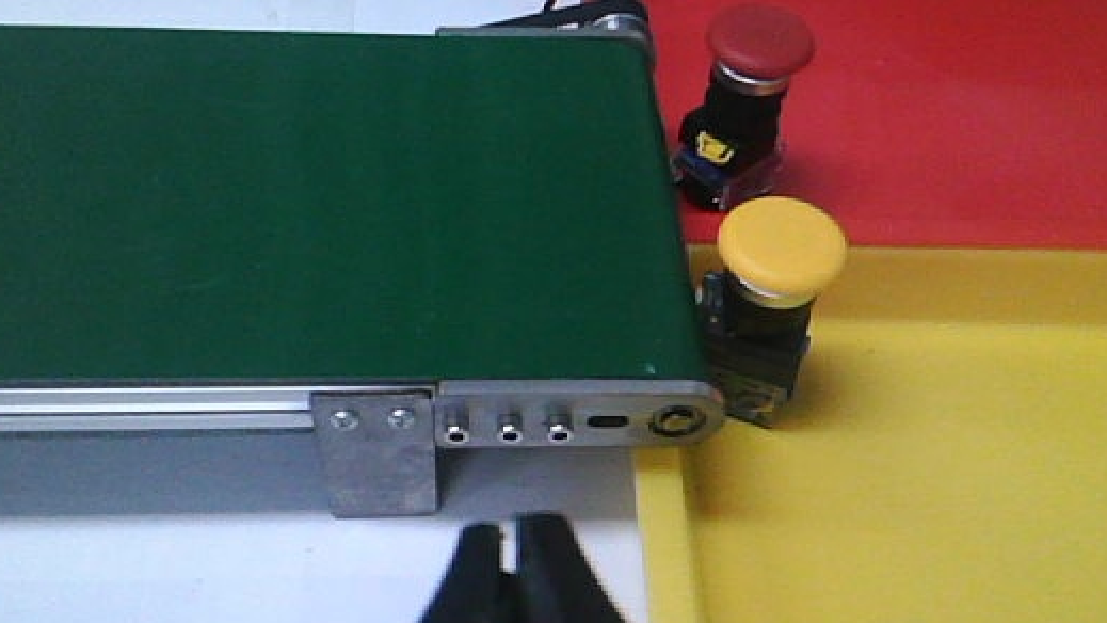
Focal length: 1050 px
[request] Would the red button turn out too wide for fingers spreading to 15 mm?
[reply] Yep
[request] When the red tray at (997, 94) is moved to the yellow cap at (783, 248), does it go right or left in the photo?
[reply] left
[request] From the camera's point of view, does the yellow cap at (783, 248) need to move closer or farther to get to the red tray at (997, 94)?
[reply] farther
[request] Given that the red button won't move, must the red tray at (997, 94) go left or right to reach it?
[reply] left
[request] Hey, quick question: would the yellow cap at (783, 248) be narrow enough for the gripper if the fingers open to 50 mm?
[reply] Yep
